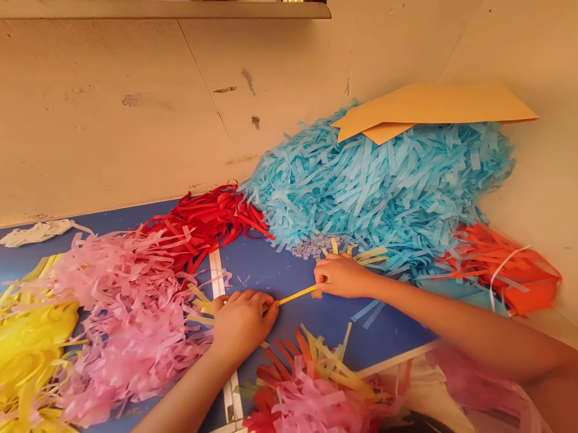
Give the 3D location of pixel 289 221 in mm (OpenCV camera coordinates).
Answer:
(2, 16, 423)

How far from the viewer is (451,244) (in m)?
0.34

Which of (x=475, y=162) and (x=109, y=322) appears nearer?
(x=475, y=162)

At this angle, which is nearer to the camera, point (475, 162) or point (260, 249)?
point (475, 162)

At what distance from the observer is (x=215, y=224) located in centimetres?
46.9

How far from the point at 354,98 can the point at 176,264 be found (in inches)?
24.06

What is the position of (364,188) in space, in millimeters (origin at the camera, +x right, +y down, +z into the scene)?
(129, -64, 313)

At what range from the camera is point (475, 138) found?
265 mm

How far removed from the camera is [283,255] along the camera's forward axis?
0.42 m

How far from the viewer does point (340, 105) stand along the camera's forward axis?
0.42 m

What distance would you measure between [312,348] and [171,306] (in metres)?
0.26

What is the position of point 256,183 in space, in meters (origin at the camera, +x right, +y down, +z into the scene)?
(-0.075, -0.106, 0.466)

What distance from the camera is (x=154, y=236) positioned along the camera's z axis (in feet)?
1.35

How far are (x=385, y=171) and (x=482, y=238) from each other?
1.074 ft

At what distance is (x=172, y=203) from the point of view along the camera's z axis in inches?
22.92

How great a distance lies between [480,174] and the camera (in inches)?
12.83

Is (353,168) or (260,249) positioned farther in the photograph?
(260,249)

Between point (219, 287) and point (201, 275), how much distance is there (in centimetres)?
5.4

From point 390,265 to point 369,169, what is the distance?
260mm

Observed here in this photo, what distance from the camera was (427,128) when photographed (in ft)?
0.90

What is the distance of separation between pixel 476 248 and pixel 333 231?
30.0 cm
